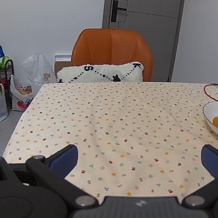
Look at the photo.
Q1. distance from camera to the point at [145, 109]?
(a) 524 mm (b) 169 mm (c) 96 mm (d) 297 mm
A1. (a) 524 mm

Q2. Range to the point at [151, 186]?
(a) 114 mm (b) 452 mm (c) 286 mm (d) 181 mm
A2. (c) 286 mm

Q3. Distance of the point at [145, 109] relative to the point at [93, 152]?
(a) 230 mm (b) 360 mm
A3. (a) 230 mm

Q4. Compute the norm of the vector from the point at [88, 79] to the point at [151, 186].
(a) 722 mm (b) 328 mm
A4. (a) 722 mm

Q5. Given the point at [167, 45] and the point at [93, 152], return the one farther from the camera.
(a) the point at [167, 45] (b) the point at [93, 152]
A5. (a) the point at [167, 45]

